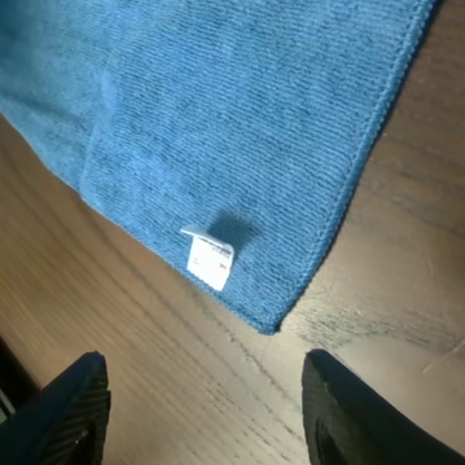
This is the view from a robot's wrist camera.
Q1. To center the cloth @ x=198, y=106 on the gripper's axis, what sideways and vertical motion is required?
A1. Left: 0.1 centimetres and up: 4.3 centimetres.

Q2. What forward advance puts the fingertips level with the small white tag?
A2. 9.5 centimetres.

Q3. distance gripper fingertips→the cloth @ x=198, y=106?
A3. 13.3 centimetres.

